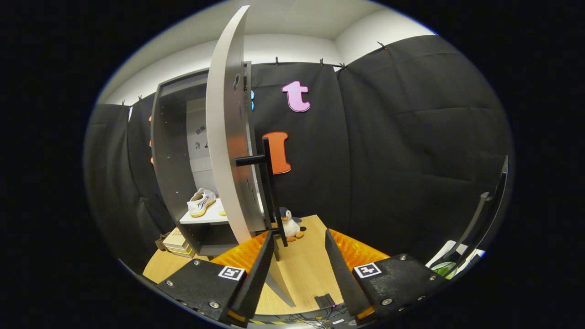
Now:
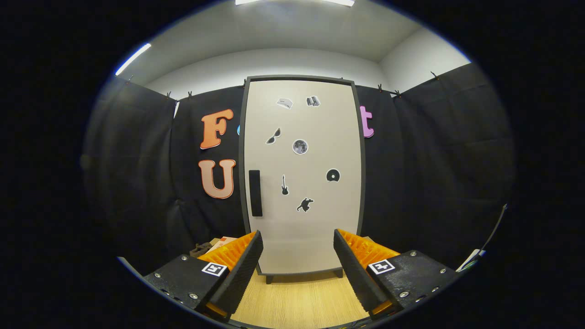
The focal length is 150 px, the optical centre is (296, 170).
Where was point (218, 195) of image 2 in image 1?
hidden
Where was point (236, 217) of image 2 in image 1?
hidden
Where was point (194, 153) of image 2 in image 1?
[146, 152]
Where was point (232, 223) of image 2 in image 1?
hidden
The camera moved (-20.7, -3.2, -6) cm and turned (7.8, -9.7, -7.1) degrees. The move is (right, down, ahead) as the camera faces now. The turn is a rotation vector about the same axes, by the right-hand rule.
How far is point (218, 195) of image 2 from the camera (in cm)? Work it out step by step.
Match in image 1: hidden, so can't triangulate
Estimated depth ~ 92.3 cm
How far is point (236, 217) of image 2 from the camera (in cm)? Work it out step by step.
Match in image 1: hidden, so can't triangulate
Estimated depth ~ 93.3 cm
